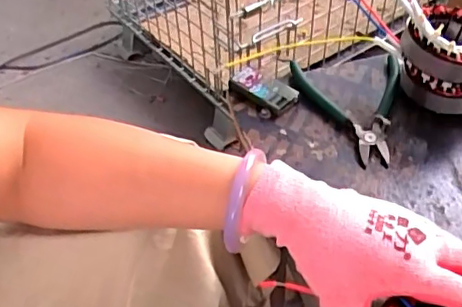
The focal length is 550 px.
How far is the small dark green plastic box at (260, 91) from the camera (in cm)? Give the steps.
Endpoints: (235, 73), (294, 105)
Real size ≈ 6.7 cm
Size in pixels = sqrt((294 - 235)^2 + (105 - 73)^2) = 67 px
Distance = focal length * real size / size in pixels = 550 * 6.7 / 67 = 55.0 cm
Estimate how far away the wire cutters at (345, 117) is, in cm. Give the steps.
Endpoints: (388, 54), (388, 167)
Real size ≈ 11.2 cm
Size in pixels = 167 - 54 = 113 px
Distance = focal length * real size / size in pixels = 550 * 11.2 / 113 = 54.5 cm
